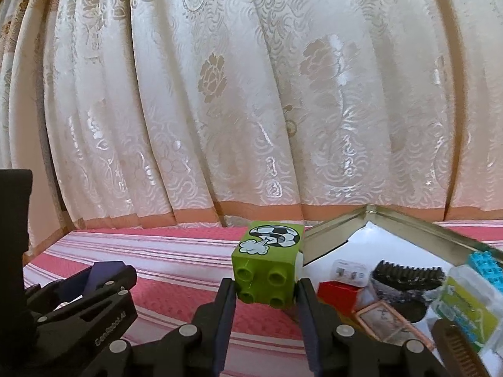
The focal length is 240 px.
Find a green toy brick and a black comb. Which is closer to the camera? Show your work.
Green toy brick: at (266, 263), depth ≈ 11.1 cm
Black comb: at (408, 278), depth ≈ 17.9 cm
Depths: 11.1 < 17.9
Closer: green toy brick
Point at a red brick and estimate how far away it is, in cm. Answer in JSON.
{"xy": [337, 296], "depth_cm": 16.9}
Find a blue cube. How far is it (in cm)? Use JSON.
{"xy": [105, 269], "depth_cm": 17.3}
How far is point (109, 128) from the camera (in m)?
0.39
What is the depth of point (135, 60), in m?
0.29
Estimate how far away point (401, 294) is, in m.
0.18
